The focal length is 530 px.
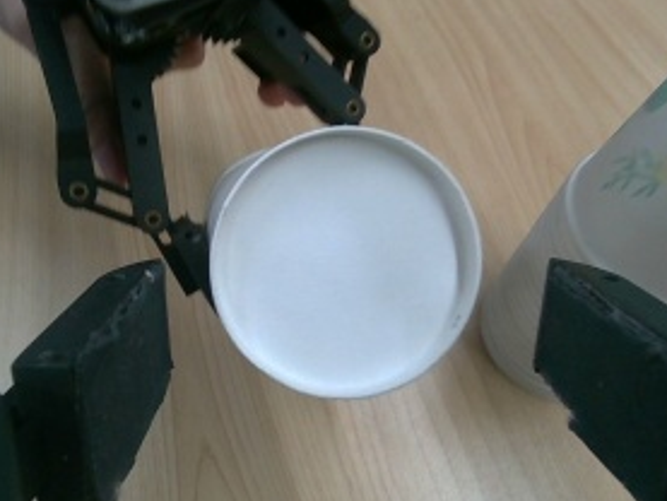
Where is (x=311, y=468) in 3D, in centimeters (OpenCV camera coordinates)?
(-1.0, 9.5, 22.6)

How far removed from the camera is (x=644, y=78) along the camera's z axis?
372 mm

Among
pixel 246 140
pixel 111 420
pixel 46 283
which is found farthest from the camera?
pixel 246 140

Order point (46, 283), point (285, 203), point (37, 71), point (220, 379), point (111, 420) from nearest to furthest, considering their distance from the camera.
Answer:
point (111, 420) → point (285, 203) → point (220, 379) → point (46, 283) → point (37, 71)

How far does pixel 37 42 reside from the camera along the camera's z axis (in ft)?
0.443

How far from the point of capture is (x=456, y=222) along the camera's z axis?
0.155m

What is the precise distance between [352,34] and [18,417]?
14.7cm

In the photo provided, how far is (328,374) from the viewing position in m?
0.148

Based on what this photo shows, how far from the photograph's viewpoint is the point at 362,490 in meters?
0.222

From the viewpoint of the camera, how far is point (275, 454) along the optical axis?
22.8 cm

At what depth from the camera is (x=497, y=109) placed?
0.348 meters

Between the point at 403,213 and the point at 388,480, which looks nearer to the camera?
the point at 403,213

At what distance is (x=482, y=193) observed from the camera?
31.0 cm

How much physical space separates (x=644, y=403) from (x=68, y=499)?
7.8 centimetres

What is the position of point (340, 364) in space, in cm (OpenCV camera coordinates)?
(0.2, 3.3, 14.9)

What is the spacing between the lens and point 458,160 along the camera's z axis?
32.3 centimetres

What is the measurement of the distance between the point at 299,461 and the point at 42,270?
0.166 m

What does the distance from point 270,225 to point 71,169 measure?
0.192ft

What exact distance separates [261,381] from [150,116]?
0.457ft

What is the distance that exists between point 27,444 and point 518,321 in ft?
0.658

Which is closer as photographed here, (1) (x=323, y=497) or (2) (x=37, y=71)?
(1) (x=323, y=497)

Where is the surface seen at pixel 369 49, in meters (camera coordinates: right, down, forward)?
(0.012, -0.066, 0.172)

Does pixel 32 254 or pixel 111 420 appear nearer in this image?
pixel 111 420
